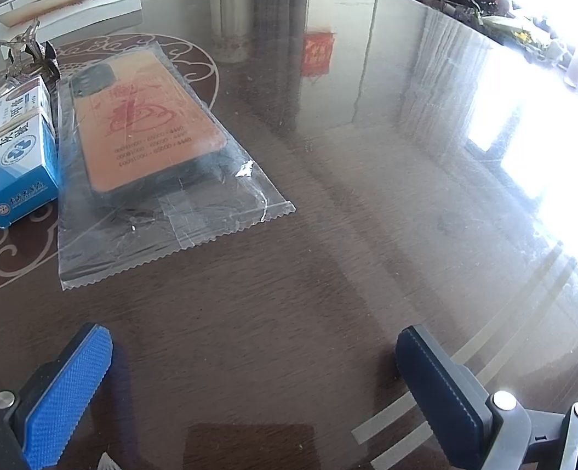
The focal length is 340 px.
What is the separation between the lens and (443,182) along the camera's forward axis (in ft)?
0.578

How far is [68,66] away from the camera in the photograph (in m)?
0.243

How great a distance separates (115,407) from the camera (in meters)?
0.093

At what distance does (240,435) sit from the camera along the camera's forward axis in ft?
0.310

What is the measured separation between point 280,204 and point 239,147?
0.039 m

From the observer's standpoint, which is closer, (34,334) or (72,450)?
(72,450)

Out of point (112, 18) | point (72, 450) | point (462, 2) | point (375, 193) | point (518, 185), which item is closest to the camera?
point (72, 450)

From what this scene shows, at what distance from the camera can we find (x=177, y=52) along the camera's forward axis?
0.839 feet

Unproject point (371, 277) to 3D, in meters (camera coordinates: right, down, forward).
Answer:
(0.034, 0.017, 0.135)

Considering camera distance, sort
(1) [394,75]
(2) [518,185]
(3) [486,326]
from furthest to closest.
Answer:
(1) [394,75], (2) [518,185], (3) [486,326]

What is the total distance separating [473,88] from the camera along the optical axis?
0.268 metres

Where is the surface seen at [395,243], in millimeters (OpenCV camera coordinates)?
(48, 4, 147)

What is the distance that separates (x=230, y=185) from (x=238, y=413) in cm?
9.4

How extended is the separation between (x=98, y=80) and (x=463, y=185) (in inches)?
9.99

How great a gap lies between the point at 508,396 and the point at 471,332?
5.7 cm

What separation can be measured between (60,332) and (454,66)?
0.393 metres

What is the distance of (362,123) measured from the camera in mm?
202

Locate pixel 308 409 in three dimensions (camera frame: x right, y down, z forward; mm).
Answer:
(8, 58, 102)

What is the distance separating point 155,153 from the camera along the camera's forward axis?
0.499 ft

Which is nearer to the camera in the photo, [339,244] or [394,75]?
[339,244]

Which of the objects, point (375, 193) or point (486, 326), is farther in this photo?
point (375, 193)

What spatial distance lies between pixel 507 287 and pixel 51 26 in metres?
0.528

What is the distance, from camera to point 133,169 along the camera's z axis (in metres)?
0.145
